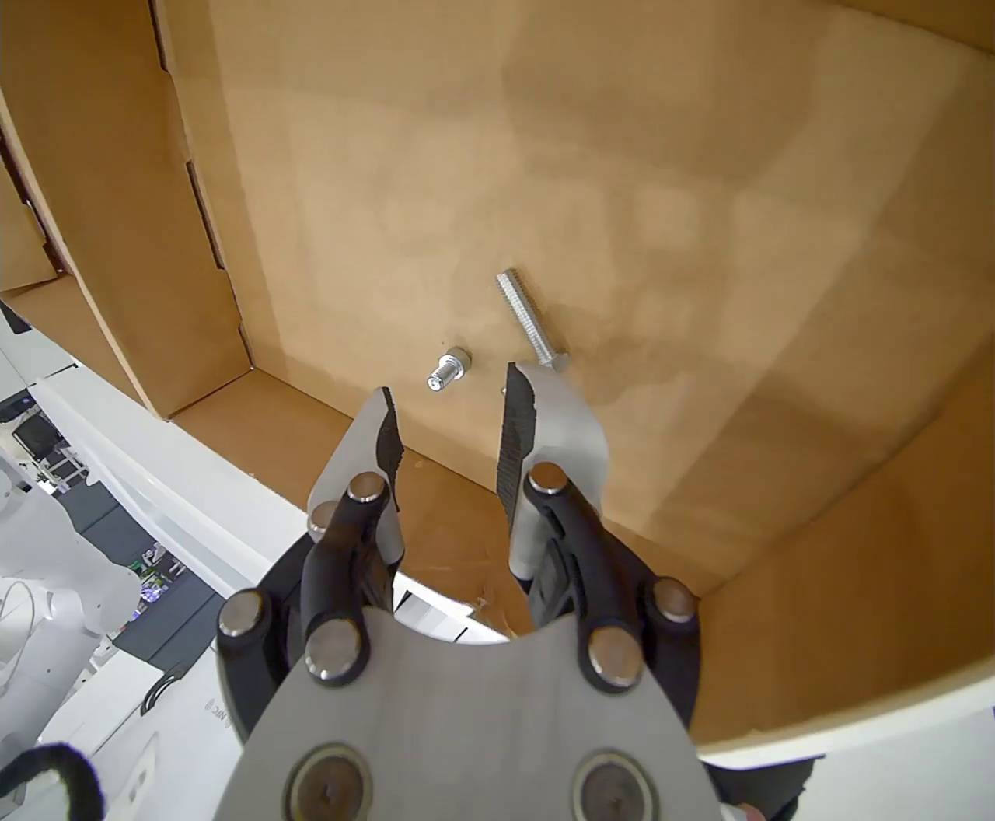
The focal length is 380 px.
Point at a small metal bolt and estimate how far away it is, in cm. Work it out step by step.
Position in the image: (454, 363)
Opposite edges: (430, 388), (466, 352)
Apparent size = √((466 - 430)² + (388 - 352)²) = 51 px
Physical size ≈ 2.1 cm
Depth = focal length × physical size / apparent size = 380 × 2.1 / 51 = 15.6 cm
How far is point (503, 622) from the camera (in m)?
0.16
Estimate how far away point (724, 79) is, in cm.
7.6
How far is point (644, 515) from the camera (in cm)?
16.3
